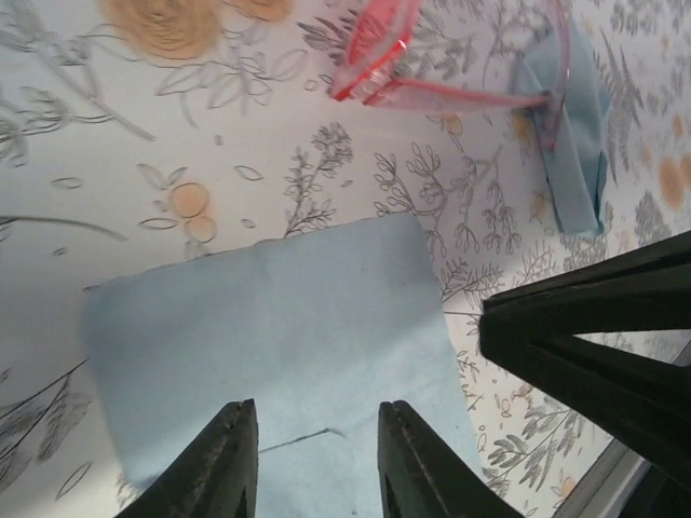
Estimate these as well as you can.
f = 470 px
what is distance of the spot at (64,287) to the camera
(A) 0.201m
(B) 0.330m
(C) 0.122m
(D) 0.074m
(C) 0.122m
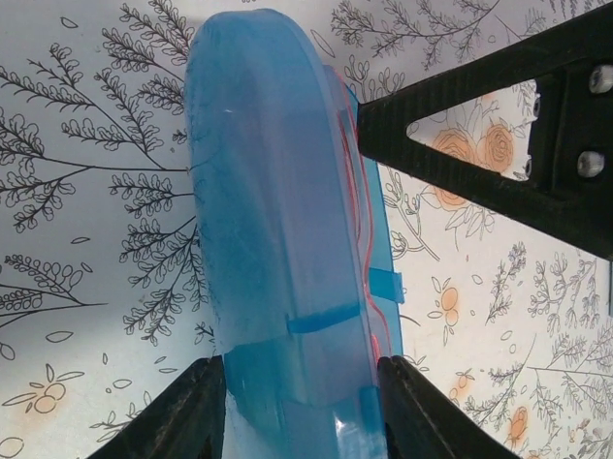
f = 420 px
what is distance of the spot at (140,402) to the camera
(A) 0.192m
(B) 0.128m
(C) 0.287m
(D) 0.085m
(B) 0.128m
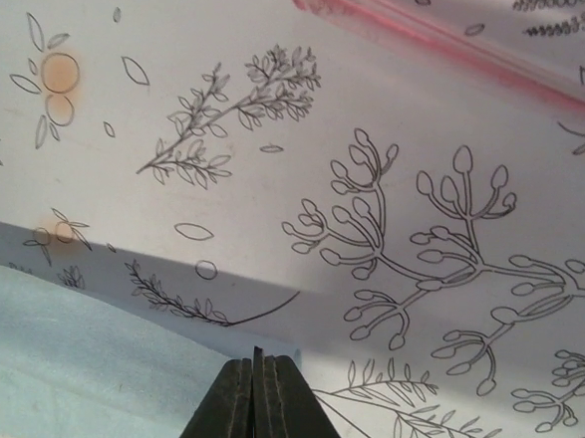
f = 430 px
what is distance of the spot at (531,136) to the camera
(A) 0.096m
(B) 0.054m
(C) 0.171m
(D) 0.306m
(A) 0.096m
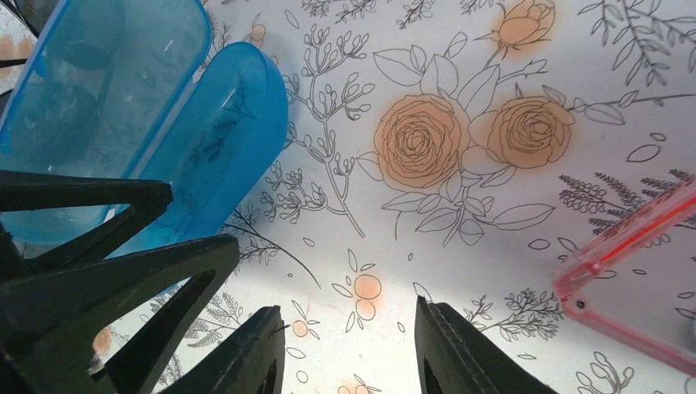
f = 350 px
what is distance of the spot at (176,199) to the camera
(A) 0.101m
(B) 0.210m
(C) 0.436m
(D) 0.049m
(B) 0.210m
